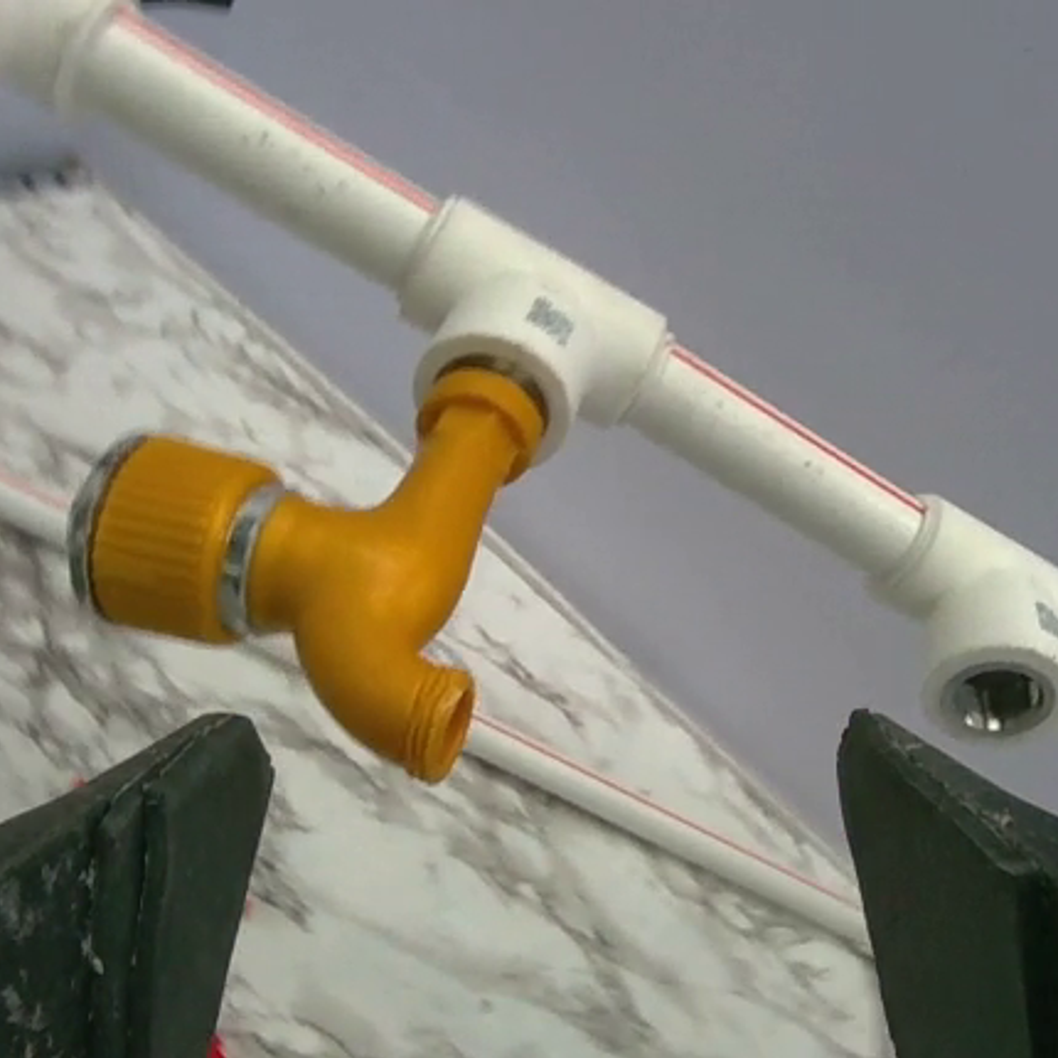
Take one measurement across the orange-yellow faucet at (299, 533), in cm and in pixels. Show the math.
True size ≈ 6.9 cm
Edges: (89, 480), (465, 576)
Size in the image = √((465 - 89)² + (576 - 480)²) = 388 px
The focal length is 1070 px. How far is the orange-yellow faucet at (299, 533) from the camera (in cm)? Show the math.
Distance = focal length · true size / size in the image = 1070 · 6.9 / 388 = 19.0 cm
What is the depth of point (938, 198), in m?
0.580
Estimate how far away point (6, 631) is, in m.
0.565
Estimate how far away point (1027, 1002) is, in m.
0.086
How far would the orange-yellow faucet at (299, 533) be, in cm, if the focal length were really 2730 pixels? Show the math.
Distance = focal length · true size / size in the image = 2730 · 6.9 / 388 = 48.5 cm
